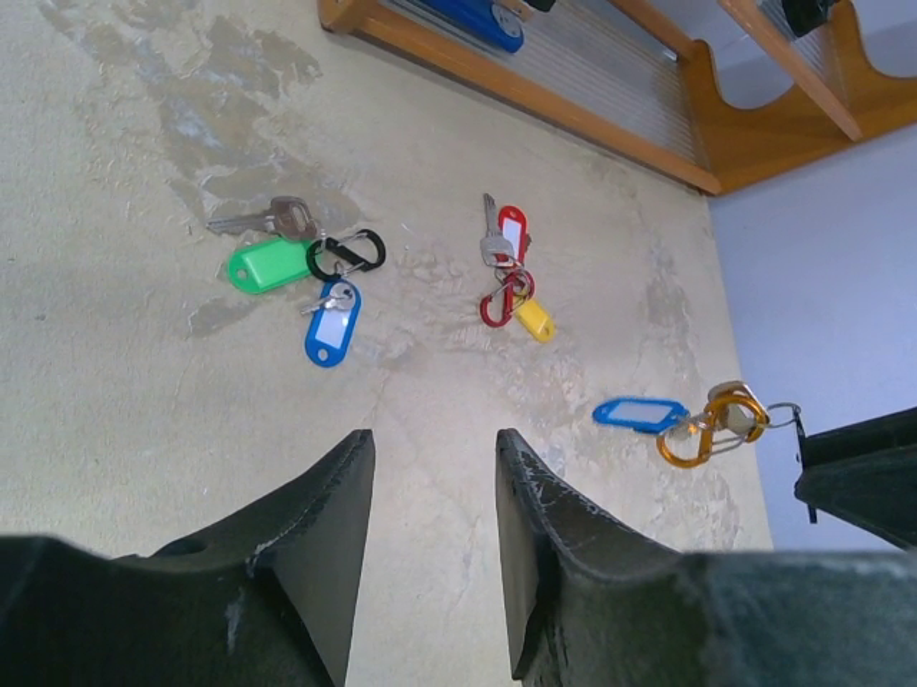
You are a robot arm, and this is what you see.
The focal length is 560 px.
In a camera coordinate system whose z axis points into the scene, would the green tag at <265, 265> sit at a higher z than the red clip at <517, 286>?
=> No
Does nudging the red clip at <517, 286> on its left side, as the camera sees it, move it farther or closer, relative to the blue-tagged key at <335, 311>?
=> Farther
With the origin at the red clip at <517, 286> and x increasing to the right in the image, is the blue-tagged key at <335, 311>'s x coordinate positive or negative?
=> Negative
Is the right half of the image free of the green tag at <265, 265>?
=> Yes
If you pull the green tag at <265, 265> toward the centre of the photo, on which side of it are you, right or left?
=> Right
